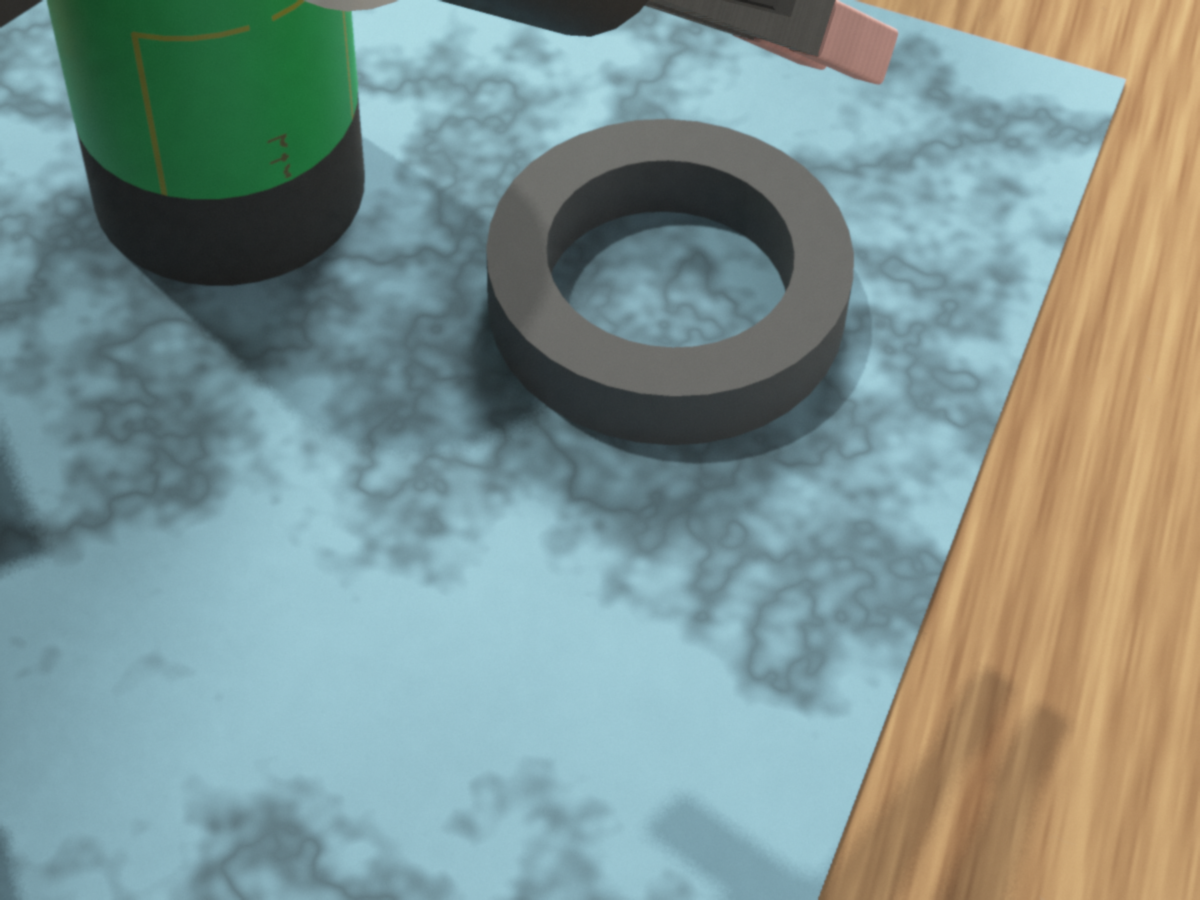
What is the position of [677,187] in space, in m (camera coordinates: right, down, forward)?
(0.025, -0.084, 0.718)

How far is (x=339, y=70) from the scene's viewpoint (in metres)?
0.668

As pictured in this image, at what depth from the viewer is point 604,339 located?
66.4 cm

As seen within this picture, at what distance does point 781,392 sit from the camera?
66.9 centimetres

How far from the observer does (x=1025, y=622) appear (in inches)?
25.23

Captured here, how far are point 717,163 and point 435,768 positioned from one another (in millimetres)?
220

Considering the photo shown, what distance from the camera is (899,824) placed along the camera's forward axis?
60.2 cm

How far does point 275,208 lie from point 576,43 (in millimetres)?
144

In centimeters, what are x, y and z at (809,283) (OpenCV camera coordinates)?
(6.3, -5.0, 68.0)

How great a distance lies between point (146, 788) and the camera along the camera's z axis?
1.966ft

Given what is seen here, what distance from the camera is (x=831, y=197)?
0.701 metres

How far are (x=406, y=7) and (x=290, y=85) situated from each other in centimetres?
14.3

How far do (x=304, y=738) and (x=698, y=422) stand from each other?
0.491ft

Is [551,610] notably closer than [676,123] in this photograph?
Yes

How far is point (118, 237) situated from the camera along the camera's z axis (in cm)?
70.5

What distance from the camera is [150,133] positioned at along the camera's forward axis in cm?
65.2

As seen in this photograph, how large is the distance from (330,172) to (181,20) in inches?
3.50

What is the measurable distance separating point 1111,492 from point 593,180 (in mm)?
186

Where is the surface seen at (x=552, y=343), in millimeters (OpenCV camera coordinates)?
(-14, -31, 663)

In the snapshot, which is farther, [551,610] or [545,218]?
[545,218]
